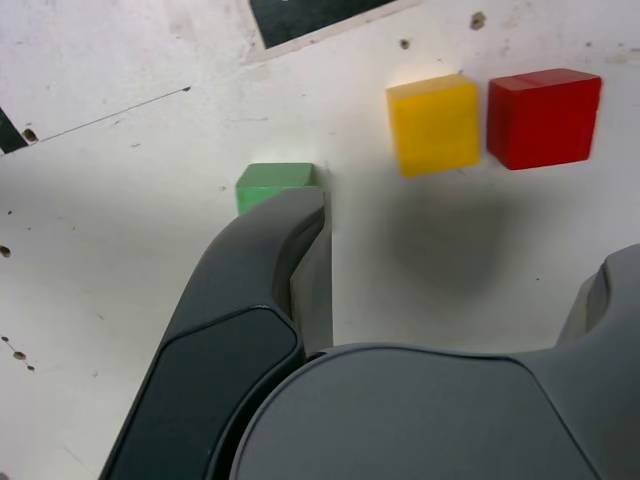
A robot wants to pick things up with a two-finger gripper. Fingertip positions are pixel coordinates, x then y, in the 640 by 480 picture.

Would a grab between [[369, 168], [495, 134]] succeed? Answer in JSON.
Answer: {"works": false, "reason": "blocked"}

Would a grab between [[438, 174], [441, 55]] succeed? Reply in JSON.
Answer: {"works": true}

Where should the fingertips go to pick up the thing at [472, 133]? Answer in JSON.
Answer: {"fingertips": [[425, 43], [434, 185]]}

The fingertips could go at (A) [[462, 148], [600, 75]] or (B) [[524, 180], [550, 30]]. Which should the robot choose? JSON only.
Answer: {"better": "B", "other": "blocked"}

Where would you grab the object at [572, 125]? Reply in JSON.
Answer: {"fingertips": [[495, 176], [566, 40]]}

